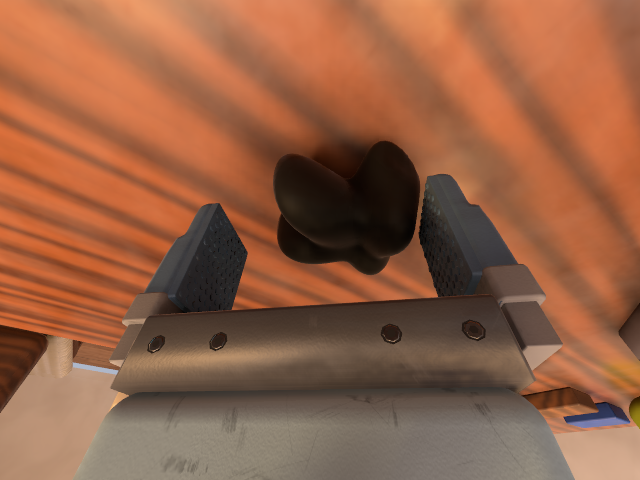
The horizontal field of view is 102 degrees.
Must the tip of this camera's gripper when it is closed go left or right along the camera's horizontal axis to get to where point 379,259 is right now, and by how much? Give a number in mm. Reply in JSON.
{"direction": "right", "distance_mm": 32}

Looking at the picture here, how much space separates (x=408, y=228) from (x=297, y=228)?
4.8 cm

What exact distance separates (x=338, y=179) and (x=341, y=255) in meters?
0.04

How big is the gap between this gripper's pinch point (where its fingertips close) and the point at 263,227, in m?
0.08

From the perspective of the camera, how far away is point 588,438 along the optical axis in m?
2.77

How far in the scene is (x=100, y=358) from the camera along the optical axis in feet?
8.86

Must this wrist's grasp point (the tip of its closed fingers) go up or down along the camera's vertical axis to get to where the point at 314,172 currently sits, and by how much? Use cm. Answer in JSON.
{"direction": "up", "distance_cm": 2.0}

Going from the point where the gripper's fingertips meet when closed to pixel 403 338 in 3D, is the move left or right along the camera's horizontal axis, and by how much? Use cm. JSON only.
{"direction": "right", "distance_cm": 1.7}

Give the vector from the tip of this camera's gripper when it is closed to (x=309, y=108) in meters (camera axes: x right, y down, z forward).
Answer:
(-0.007, -0.057, 0.001)

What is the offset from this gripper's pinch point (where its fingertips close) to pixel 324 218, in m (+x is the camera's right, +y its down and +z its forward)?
(0.000, 0.001, -0.021)

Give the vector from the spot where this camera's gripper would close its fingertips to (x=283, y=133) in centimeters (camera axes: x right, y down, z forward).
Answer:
(-2.2, -4.8, 1.1)

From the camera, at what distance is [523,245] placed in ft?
0.67

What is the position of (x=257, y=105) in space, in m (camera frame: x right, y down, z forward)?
(-0.032, -0.068, 0.131)

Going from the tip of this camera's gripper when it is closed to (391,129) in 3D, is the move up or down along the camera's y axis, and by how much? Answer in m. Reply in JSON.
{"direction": "up", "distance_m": 0.049}

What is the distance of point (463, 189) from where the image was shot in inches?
6.53

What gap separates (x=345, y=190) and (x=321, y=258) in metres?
0.04

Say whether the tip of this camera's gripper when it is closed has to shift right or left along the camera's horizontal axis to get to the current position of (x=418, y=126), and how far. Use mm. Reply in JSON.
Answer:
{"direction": "right", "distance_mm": 50}

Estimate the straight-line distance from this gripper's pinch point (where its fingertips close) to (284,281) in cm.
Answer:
12.9

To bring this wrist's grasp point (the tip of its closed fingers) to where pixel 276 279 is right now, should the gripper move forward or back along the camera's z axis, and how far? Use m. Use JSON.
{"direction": "forward", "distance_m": 0.111}

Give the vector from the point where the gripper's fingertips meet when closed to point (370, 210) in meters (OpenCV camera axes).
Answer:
(0.022, -0.004, -0.010)
